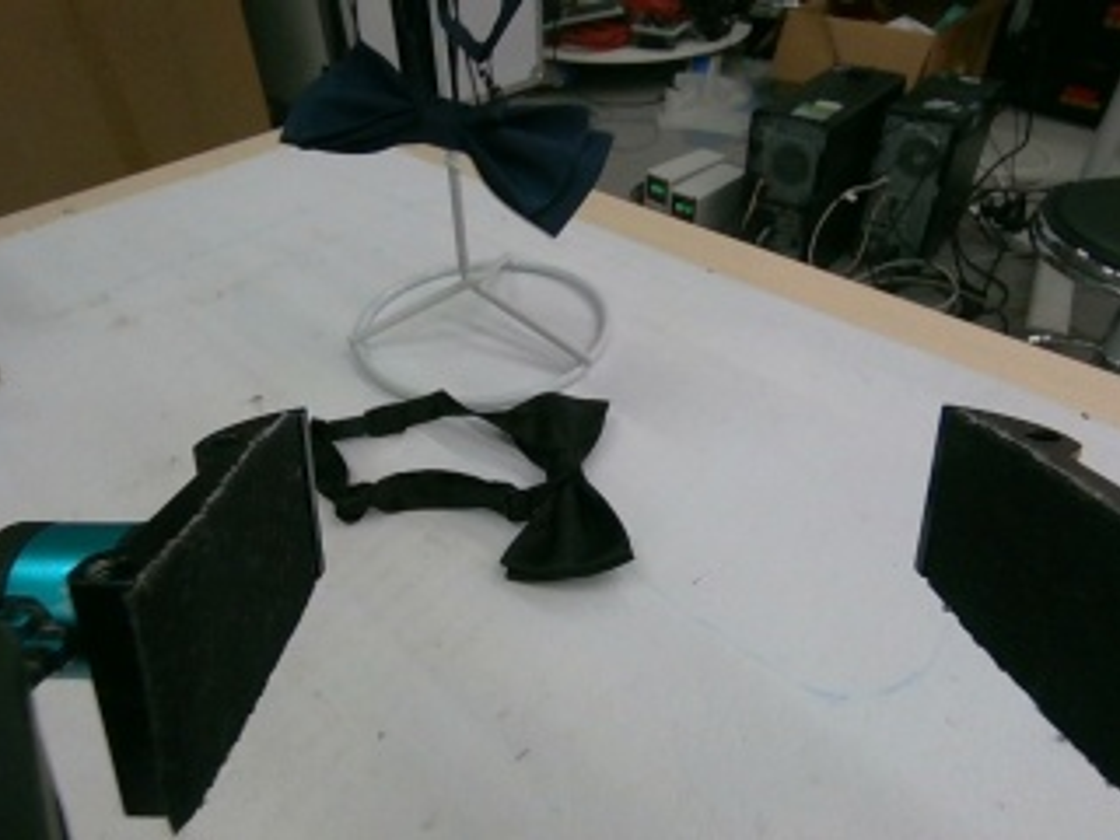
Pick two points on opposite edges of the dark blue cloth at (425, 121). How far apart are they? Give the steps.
Physical span ≈ 11.3 cm
Edge pixels: (315, 83), (596, 181)
Span in pixels = √((596 − 315)² + (181 − 83)²) = 298 px
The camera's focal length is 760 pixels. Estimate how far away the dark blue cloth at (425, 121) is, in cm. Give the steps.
Depth = focal length × physical span / span in pixels = 760 × 11.3 / 298 = 28.8 cm
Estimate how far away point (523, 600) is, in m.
0.273
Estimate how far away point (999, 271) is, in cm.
165.1
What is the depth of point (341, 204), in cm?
54.4
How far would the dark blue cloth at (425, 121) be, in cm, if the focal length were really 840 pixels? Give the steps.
Depth = focal length × physical span / span in pixels = 840 × 11.3 / 298 = 31.9 cm
